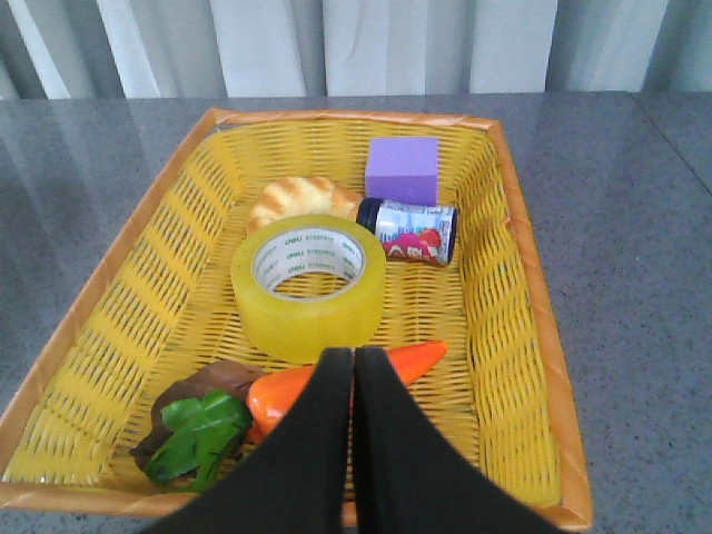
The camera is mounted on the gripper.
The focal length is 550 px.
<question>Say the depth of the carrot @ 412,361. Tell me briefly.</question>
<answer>The camera is 35.1 cm from the carrot @ 412,361.</answer>
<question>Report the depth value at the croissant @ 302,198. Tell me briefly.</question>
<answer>I'd say 46.5 cm.</answer>
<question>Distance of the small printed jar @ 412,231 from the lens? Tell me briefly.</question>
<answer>About 42.2 cm from the camera.</answer>
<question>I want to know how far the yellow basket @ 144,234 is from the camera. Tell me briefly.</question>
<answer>39.3 cm or so.</answer>
